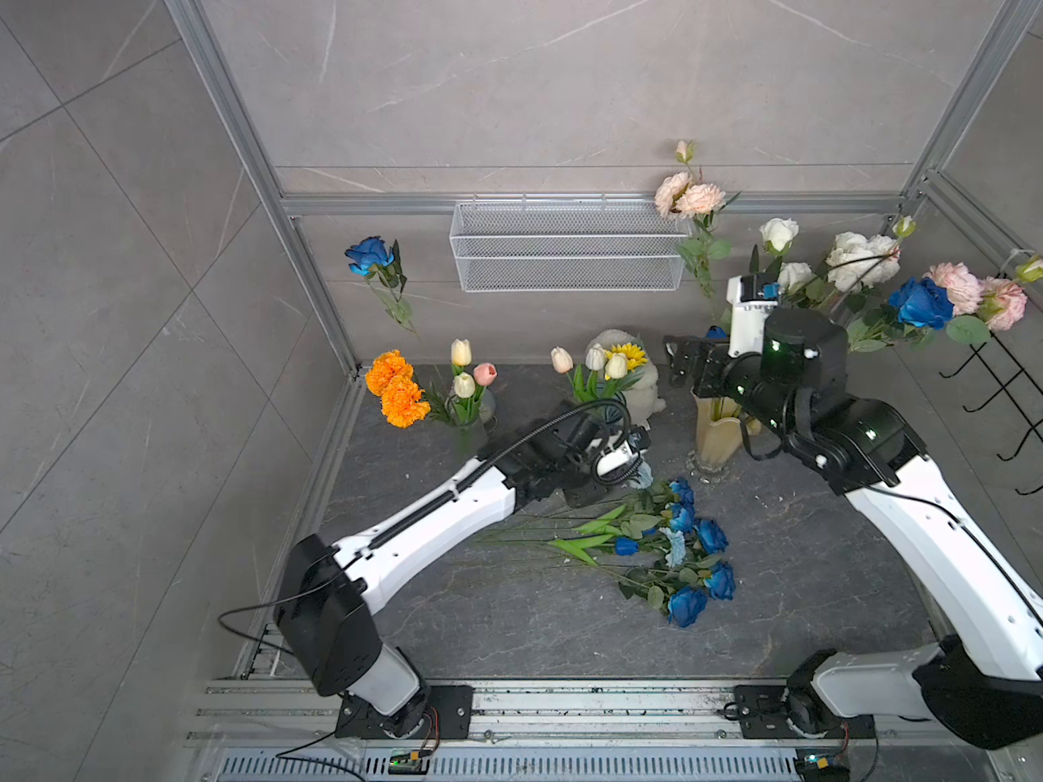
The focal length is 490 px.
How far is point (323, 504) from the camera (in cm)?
100.4
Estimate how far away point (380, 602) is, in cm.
44.9
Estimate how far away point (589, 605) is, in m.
0.861
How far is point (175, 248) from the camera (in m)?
0.702
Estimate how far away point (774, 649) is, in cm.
81.4
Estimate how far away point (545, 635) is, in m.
0.826
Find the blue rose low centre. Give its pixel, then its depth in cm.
(721, 582), 83.6 cm
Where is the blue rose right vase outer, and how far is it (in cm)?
(919, 301), 61.0 cm
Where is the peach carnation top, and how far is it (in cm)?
(675, 194), 82.2 cm
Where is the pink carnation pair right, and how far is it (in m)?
(1001, 303), 0.664 m
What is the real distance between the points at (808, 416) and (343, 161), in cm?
88.7
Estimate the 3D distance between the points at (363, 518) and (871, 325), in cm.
93.6
